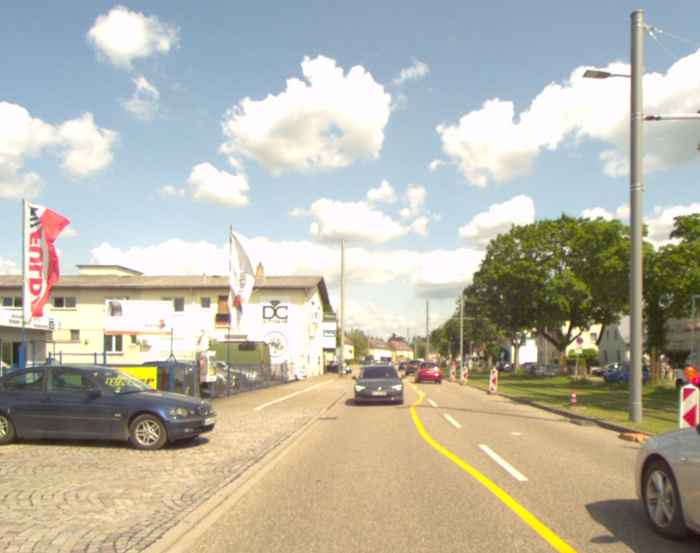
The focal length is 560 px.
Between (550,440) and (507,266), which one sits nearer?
(550,440)

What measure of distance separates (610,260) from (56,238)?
26.3 m

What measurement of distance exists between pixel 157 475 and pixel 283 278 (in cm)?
4094

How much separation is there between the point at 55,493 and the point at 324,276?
141 ft

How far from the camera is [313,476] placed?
8.01 meters

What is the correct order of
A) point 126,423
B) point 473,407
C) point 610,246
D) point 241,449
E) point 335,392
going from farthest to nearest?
1. point 610,246
2. point 335,392
3. point 473,407
4. point 241,449
5. point 126,423

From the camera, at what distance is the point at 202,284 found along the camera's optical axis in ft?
148

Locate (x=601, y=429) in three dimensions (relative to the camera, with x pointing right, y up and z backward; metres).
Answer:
(6.29, -3.80, -13.24)

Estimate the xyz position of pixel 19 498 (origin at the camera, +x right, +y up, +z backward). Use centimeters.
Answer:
(-390, -264, -650)

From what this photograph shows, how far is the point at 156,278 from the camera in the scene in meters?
48.6

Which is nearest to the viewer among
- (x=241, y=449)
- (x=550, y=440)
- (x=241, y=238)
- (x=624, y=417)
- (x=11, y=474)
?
(x=11, y=474)

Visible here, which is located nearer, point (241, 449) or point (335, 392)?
point (241, 449)

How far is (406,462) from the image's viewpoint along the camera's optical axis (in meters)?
8.85

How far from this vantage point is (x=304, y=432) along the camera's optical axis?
1289 centimetres

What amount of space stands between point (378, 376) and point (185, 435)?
46.9 feet

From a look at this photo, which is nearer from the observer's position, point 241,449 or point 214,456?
point 214,456

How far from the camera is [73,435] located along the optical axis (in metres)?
9.22

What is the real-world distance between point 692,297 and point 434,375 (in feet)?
49.1

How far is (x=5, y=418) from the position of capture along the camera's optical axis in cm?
947

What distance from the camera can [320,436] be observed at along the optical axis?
12.4m

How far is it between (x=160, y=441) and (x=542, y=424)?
9931 millimetres

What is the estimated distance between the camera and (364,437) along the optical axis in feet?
39.4

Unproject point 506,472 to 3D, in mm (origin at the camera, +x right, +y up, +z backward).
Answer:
(2322, -2893, -7833)
